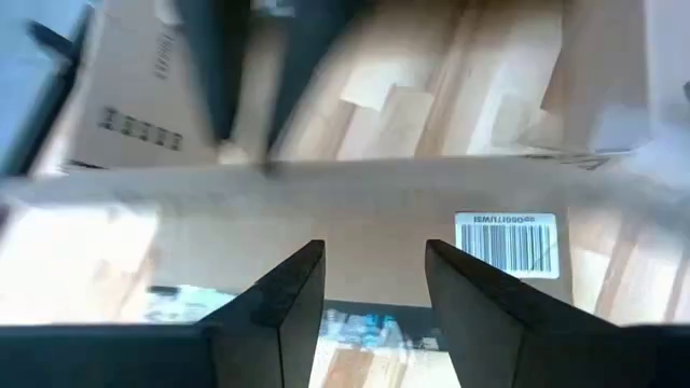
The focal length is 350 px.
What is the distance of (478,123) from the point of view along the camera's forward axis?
318 millimetres

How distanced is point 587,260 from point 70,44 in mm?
591

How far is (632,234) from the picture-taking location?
10.91 inches

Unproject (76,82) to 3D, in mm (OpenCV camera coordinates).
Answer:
(-326, -138, 415)

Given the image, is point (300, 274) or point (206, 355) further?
point (300, 274)

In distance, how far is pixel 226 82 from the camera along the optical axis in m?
0.115

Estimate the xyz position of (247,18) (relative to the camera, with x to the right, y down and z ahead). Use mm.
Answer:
(-35, -63, 122)

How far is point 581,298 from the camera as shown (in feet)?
0.903

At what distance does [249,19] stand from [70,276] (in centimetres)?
38.5

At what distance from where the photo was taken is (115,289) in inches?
13.95

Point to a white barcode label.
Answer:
[507,243]

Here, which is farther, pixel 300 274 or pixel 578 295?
pixel 578 295

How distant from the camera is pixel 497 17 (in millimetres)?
336

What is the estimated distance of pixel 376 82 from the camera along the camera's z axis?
34.5 cm

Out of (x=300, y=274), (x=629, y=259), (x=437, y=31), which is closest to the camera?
(x=300, y=274)

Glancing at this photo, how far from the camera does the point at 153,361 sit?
0.035 metres

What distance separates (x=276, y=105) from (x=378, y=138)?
229 millimetres

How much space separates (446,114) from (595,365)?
0.304 metres
